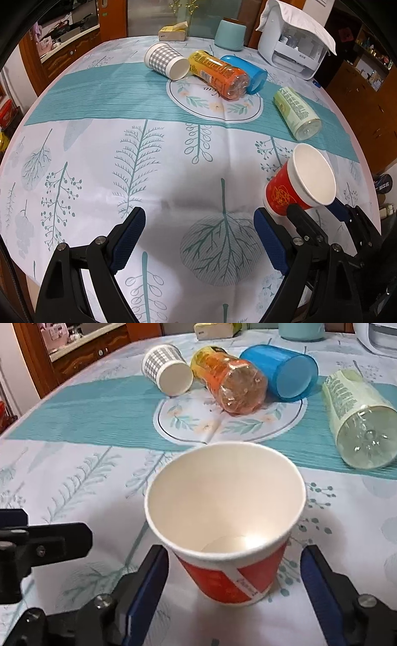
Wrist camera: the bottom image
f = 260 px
Find the distance between the spot at (58, 361) and the camera. Report lengths in mm. Answer: about 1235 millimetres
Tell me how far it is between the red paper cup at (229, 529) and the spot at (183, 483). Report lengths in mm. Answer: about 45 millimetres
If I'm looking through this camera, how far away is the red paper cup at (229, 529) in mm? Answer: about 160 millimetres
